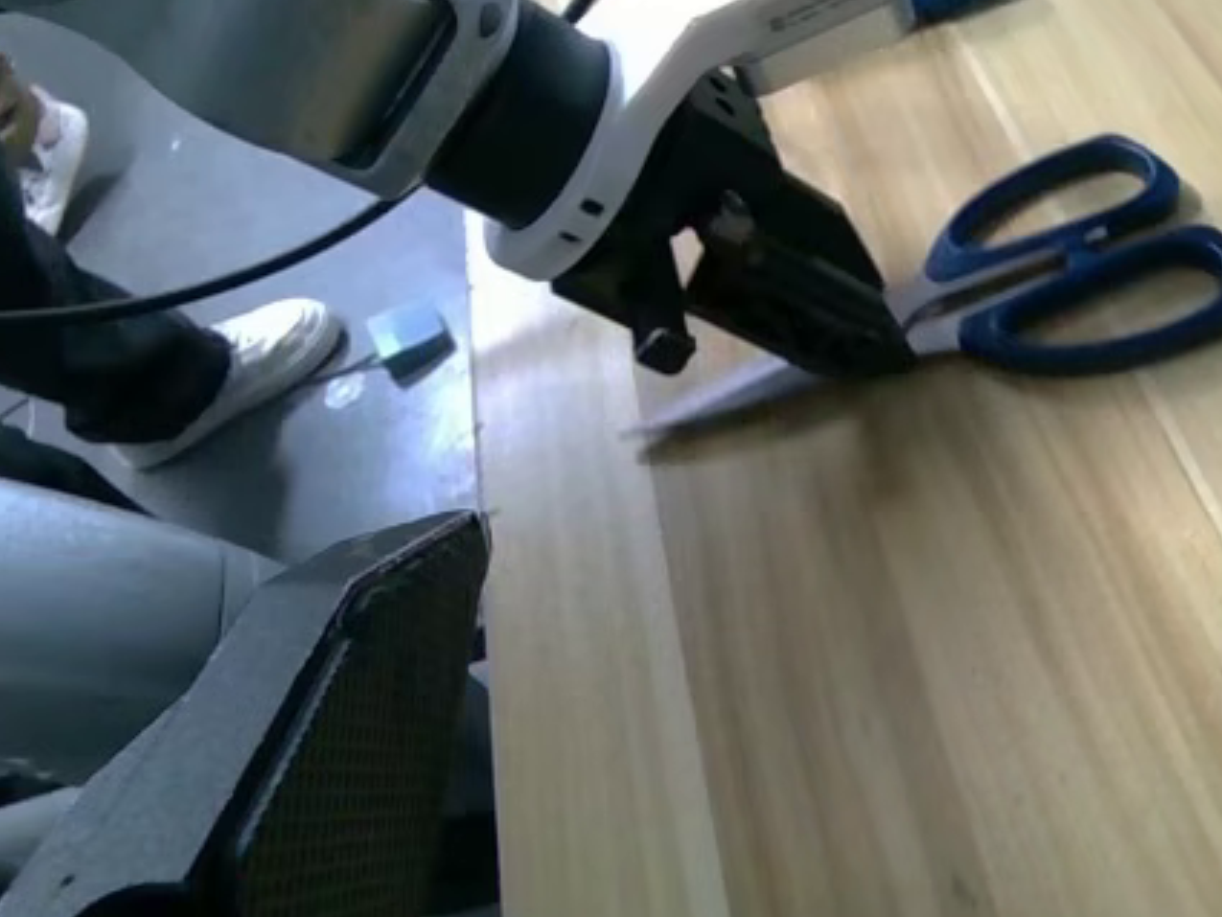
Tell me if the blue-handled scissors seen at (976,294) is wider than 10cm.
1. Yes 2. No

2. No

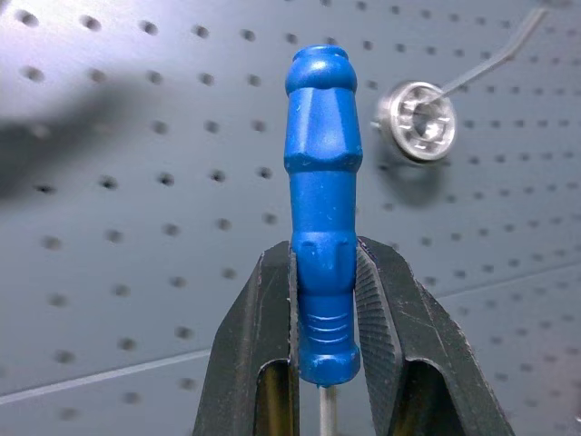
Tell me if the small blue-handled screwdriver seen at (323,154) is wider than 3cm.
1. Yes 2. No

2. No

